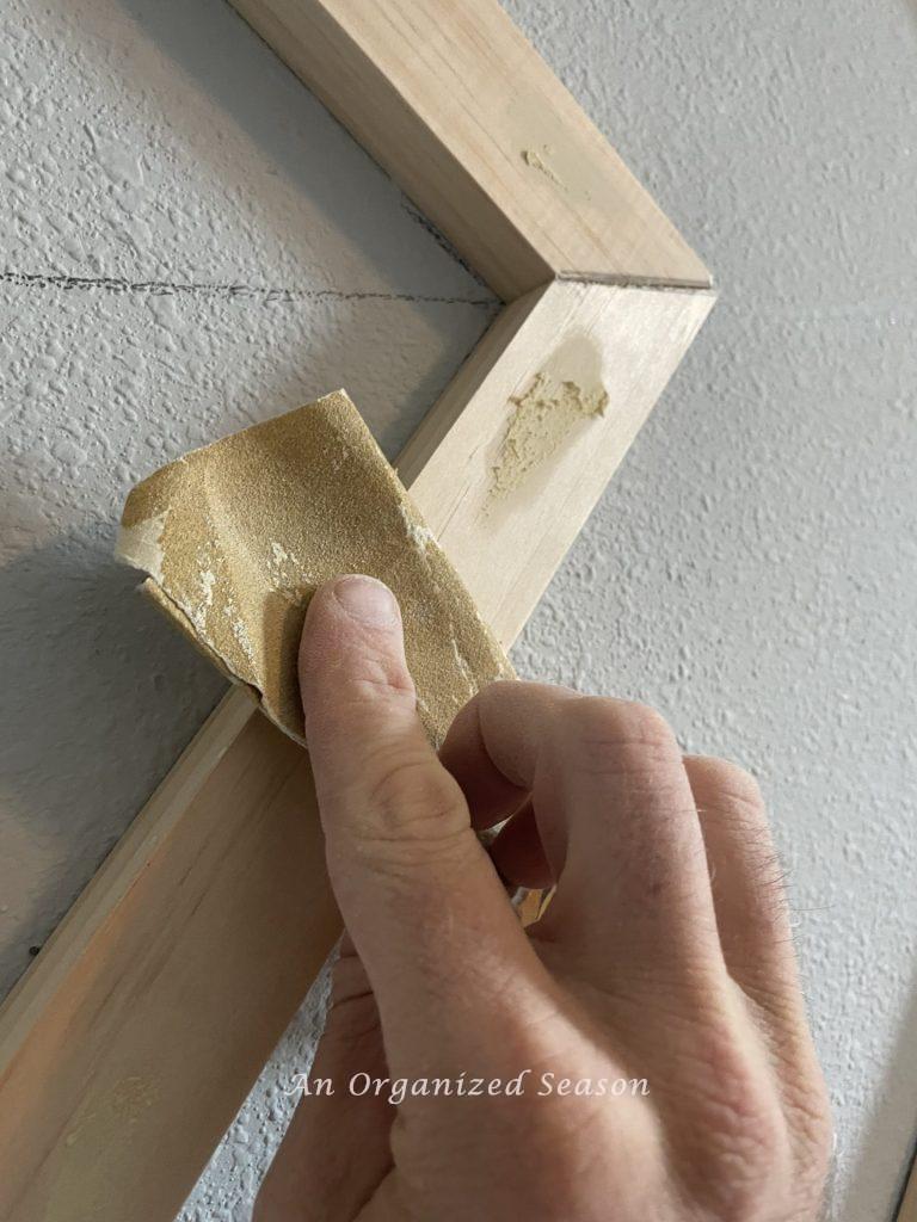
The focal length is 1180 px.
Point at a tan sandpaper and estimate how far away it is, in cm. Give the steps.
Location: (297, 542)
Edge pixels: (147, 479), (510, 666)
Apparent span = sqrt((510 - 147)^2 + (666 - 479)^2) = 408 px
True span: about 7.8 cm
Depth = focal length * true span / apparent span = 1180 * 7.8 / 408 = 22.6 cm
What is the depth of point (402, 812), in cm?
19.2
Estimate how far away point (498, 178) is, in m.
0.258
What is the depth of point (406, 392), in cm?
26.9
